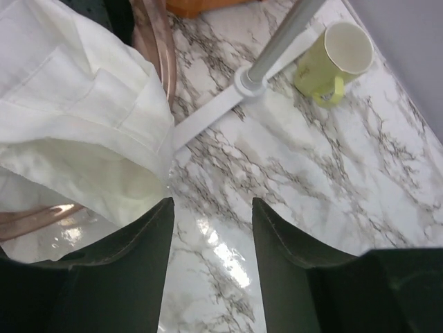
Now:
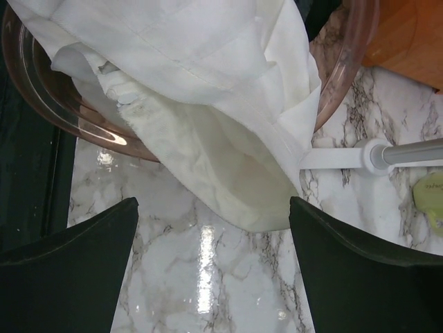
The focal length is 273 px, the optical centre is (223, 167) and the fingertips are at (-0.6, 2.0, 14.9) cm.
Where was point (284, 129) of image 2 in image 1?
[144, 113]
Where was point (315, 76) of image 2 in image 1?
[144, 62]
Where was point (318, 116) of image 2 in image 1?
[169, 87]
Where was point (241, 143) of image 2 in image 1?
[107, 155]
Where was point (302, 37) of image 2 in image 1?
[110, 39]
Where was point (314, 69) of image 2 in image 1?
[140, 57]
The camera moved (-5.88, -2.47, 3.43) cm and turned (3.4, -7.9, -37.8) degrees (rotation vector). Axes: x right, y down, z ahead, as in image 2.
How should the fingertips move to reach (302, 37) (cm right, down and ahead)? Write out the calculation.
In image 1: (110, 39)
Lens distortion: small
Without the rotation = (110, 39) rotated by (-3.4, 7.9, 37.8) degrees = (242, 32)
Shift in x = 242 - 302 = -60 px
Pixels from centre = 242 - 223 = 19 px
Depth = (focal length × move right - pixels from centre × move ahead) / shift = (273 × (-5.88) - 19 × 3.43) / (-60) = (-1605.24 - 65.17) / (-60) = -1670.41 / (-60) = 27.8 cm
Right of the camera ≈ 8.1 cm
Down from the camera ≈ -13.4 cm
Offset = (right, down, depth) - fingertips = (8.1, -13.4, 27.8) - (-0.6, 2.0, 14.9) = (8.7, -15.4, 12.9) cm
Between the fingers? no
